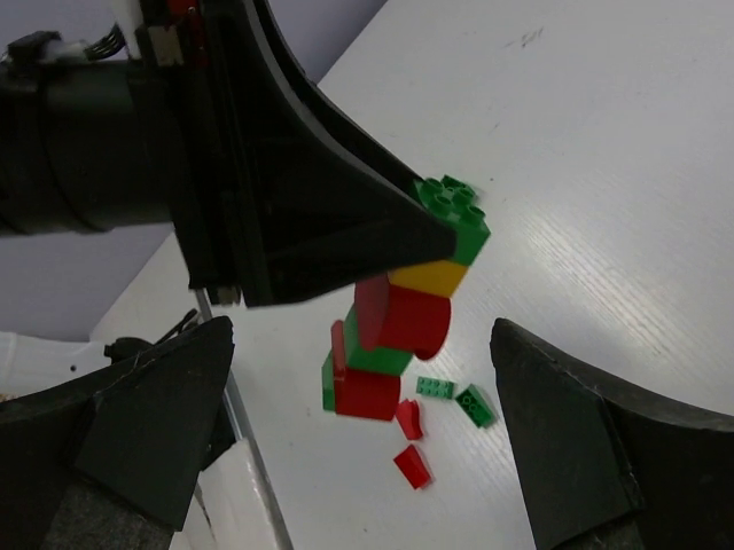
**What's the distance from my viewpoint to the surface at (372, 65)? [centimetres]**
It's 60.1 centimetres away.

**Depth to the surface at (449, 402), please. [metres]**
That's 0.401 metres.

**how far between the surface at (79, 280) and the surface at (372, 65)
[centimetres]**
They're about 58.9 centimetres apart.

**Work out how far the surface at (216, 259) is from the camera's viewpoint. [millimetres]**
Roughly 151 millimetres.

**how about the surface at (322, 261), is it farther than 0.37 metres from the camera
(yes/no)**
No.

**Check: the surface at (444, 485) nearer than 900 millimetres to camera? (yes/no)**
Yes.

